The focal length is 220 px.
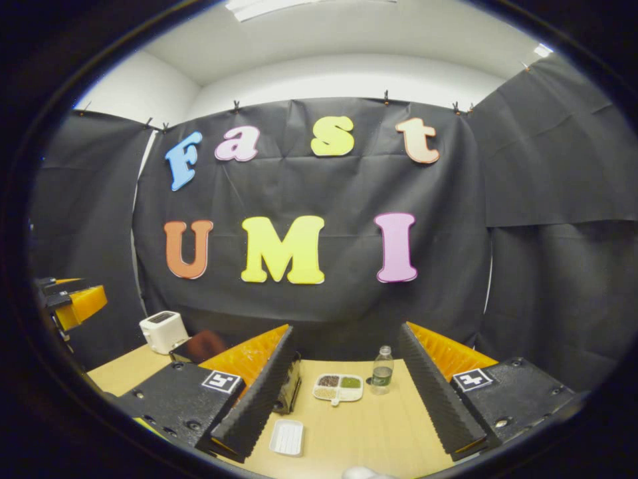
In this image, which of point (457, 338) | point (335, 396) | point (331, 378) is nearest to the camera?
point (335, 396)

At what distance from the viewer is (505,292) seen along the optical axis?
1.931 ft

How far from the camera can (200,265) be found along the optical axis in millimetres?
890

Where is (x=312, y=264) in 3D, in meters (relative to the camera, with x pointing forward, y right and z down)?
(0.851, -0.029, 0.113)

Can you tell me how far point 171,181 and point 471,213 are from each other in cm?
153.5

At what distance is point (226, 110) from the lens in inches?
37.48

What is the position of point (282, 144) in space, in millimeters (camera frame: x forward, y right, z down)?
(899, -177, -499)

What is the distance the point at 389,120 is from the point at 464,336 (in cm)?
123.3

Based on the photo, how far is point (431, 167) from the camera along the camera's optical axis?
793mm

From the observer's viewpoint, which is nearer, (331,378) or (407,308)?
(331,378)

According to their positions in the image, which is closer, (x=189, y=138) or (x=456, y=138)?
(x=456, y=138)

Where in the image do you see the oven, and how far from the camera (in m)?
[291, 390], 0.477 m

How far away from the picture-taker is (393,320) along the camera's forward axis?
790 mm

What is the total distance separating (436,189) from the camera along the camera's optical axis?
767 millimetres

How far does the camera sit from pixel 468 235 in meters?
0.752

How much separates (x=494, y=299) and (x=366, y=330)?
0.593 meters

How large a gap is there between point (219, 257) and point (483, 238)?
1.177 metres

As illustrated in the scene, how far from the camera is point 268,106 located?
903 mm
